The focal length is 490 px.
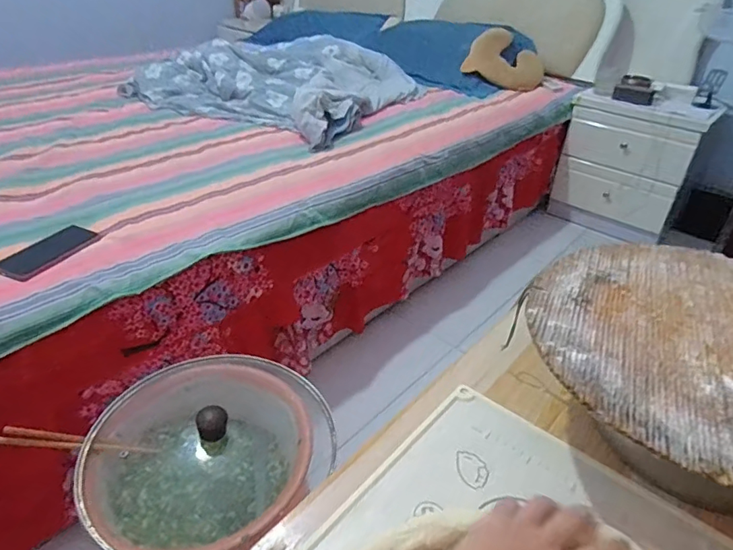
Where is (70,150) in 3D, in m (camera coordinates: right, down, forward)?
(-0.730, -0.306, 1.220)

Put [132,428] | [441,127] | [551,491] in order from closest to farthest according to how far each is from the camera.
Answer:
[551,491] → [132,428] → [441,127]

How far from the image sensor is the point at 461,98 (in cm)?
178.6

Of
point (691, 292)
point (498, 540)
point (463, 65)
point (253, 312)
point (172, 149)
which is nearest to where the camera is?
point (498, 540)

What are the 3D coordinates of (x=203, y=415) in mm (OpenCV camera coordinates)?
(-211, 181, 638)

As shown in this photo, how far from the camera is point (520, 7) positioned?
2.18 metres

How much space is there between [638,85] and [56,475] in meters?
2.12

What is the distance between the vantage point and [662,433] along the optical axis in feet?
1.29

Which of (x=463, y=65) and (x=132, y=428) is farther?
(x=463, y=65)

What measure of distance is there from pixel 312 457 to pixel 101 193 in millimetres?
772

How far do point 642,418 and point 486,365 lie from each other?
24.3cm

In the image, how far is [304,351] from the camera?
3.975ft

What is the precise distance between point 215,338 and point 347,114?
762 millimetres

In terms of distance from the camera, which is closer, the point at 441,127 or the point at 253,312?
the point at 253,312

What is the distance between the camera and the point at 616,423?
0.40 m

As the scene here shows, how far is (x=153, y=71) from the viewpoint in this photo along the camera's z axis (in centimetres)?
168.8

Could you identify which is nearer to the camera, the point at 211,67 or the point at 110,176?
the point at 110,176

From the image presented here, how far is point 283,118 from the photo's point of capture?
150.4cm

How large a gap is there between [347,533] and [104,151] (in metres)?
1.16

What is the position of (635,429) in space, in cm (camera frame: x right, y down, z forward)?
(21.5, 12.3, 39.5)

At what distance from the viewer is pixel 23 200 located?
102.4cm

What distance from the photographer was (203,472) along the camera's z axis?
0.67m

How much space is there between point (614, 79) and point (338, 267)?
4.580 feet
